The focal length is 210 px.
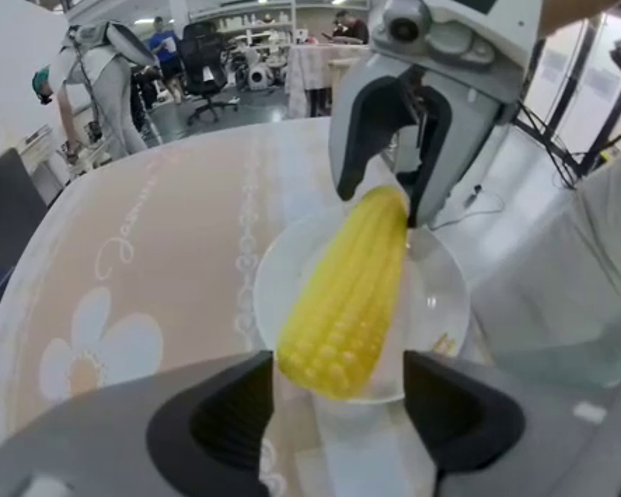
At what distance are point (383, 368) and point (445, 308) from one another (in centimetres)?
6.0

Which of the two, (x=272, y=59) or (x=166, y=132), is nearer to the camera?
(x=166, y=132)

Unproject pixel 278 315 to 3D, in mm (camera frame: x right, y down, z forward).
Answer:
(-21, 43, 132)

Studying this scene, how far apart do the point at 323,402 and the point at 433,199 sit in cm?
13.5

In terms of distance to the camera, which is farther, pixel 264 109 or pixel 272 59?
pixel 272 59

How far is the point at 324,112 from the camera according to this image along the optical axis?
4.281 feet

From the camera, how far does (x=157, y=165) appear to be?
296 millimetres

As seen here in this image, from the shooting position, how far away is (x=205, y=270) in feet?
0.552

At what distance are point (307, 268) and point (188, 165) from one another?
0.833ft

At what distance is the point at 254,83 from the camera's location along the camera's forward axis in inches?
130.74

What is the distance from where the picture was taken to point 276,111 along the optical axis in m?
2.494

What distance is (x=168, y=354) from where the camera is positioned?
0.128 meters

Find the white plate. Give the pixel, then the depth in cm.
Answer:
(443, 300), 12.7 cm

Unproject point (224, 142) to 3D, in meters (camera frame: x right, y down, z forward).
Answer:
(-0.144, -0.174, 0.320)

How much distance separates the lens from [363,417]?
0.097 meters

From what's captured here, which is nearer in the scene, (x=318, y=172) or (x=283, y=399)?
(x=283, y=399)

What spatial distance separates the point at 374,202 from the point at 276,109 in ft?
10.071

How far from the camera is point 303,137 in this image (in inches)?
12.07
